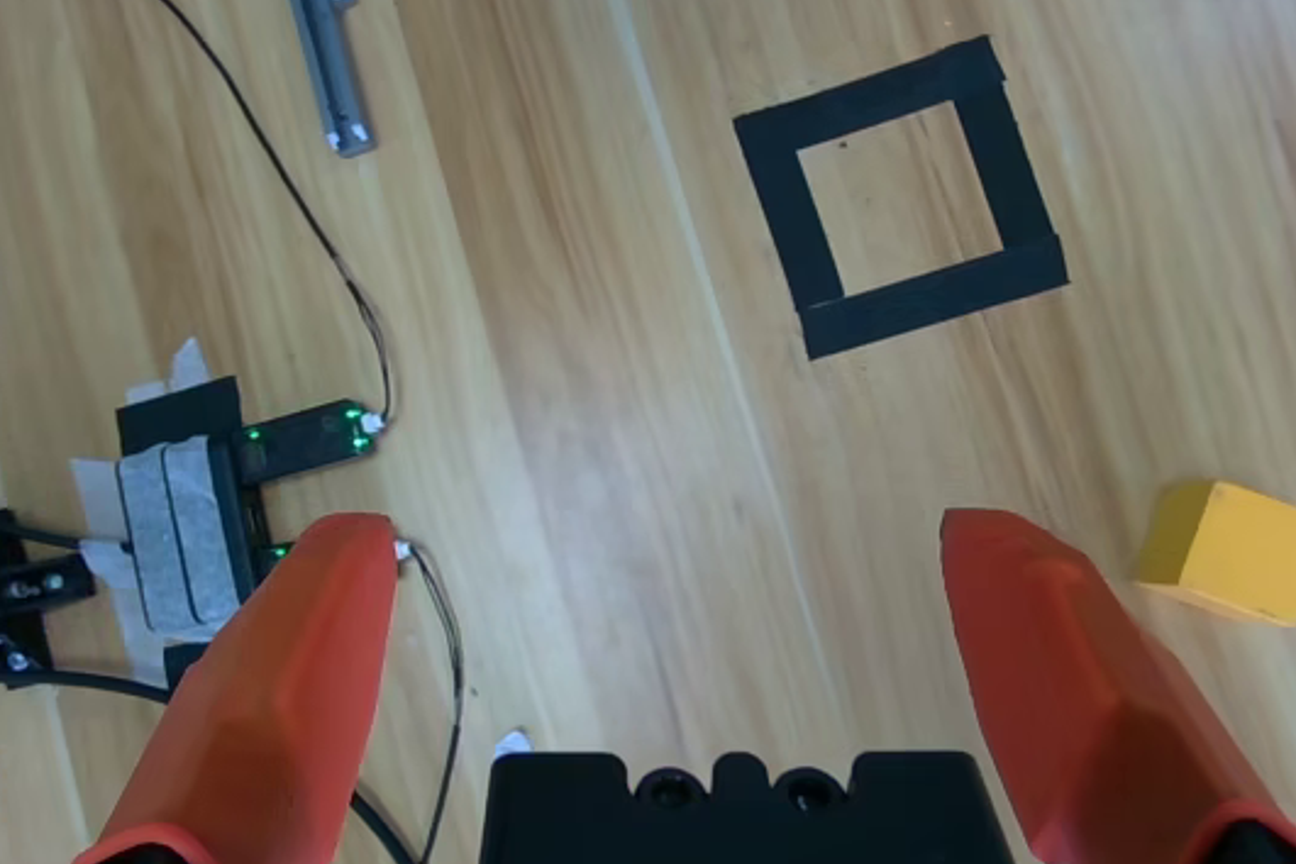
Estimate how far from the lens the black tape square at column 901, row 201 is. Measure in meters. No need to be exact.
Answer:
Depth: 0.37 meters.
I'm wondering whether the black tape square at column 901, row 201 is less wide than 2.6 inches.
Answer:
No.
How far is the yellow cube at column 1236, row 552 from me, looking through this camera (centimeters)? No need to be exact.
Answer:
About 32 centimeters.
